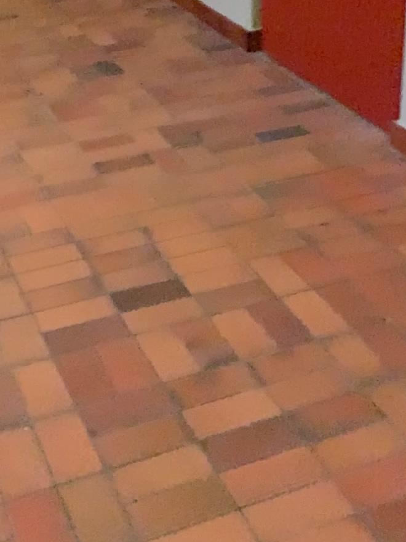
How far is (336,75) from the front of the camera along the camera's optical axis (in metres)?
3.70

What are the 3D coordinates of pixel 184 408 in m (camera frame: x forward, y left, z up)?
(2.20, 0.04, -0.29)

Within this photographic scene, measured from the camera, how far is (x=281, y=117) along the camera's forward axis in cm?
360

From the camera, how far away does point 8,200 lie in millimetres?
3064

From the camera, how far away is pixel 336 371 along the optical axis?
2301 mm

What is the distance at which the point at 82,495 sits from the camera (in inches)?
77.8

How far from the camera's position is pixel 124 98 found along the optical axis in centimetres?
380

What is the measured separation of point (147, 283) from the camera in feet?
8.68

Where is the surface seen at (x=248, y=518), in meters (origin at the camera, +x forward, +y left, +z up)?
(1.92, -0.09, -0.46)

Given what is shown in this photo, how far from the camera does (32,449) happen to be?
82.3 inches

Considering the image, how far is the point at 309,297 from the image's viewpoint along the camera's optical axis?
2.57 m

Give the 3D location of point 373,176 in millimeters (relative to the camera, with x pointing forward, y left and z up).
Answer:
(3151, -551, 301)
